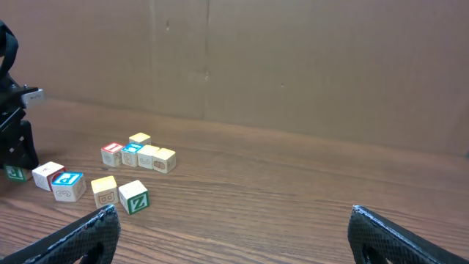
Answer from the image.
If this photo were rotated a quarter turn anticlockwise, which part would the O-faced cube at (69, 185) end up in, bottom or top?
bottom

In the camera's view, would moving the gripper a little to the right bring it sideways nearer to the white-and-red printed wooden cube at (111, 154)?
no

